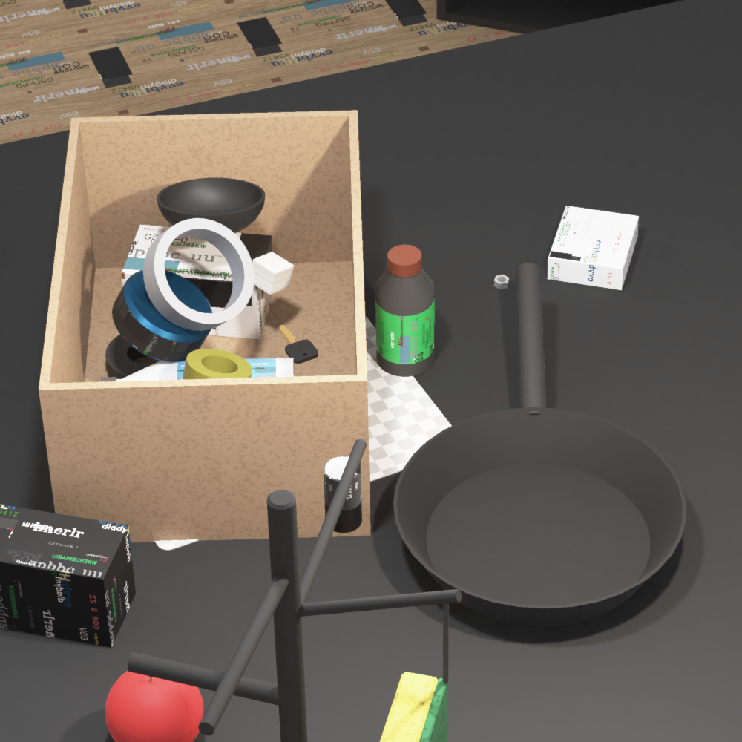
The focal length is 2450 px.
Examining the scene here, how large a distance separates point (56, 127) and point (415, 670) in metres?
2.26

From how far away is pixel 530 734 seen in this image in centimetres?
188.1

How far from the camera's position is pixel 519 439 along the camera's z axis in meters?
2.11

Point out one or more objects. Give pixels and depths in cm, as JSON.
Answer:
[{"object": "bowl", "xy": [212, 202], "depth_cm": 223.1}, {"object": "bottle", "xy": [404, 314], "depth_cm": 215.9}]

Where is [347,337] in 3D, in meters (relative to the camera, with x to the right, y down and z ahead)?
(-0.021, -0.030, 2.246)

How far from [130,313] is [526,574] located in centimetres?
41.1

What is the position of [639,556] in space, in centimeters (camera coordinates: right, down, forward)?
(22.2, 15.3, 202.2)

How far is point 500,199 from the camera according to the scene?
94.88 inches

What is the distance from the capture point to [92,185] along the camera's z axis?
226.9 centimetres

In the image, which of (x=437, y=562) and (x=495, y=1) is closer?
(x=437, y=562)

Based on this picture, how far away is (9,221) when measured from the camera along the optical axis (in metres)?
2.40

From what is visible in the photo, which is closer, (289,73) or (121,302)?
(121,302)

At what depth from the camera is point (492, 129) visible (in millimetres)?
2503

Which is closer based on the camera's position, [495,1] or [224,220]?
[224,220]

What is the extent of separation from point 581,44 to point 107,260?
0.61m

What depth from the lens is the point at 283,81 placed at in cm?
412.9

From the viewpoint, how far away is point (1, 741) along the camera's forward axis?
1.88m

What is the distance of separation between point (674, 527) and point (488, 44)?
0.80m
